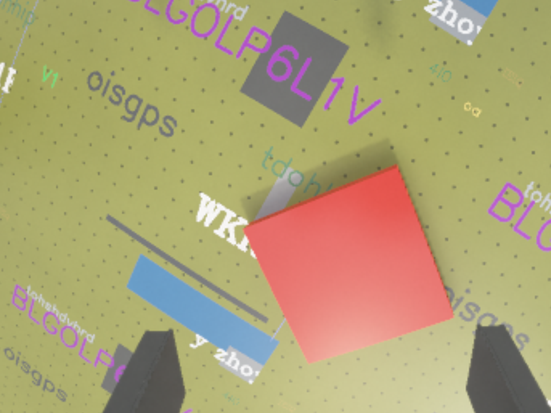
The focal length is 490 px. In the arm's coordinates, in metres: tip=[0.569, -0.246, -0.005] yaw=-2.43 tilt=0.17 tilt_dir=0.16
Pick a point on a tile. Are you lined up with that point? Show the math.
Tile: pixel (351, 265)
Where the gripper would land: (353, 256)
Error right in the image ~ -0.001 m
Error up in the image ~ -0.003 m
Image right, in the arm's axes = (cos(yaw), sin(yaw)) = (cos(-2.43), sin(-2.43)) = (-0.757, -0.653)
Image up, in the arm's axes = (-sin(yaw), cos(yaw)) = (0.653, -0.757)
Move = error right * image right + error up * image up = -0.001 * (-0.757, -0.653) + (-0.003) * (0.653, -0.757) = (-0.001, 0.003) m
Goal = tip + move = (0.569, -0.246) + (-0.001, 0.003) = (0.568, -0.243) m
Distance to move = sqrt((-0.001)**2 + 0.003**2) = 0.003 m
Lined up (within 0.02 m)? 0.003 < 0.02, so yes
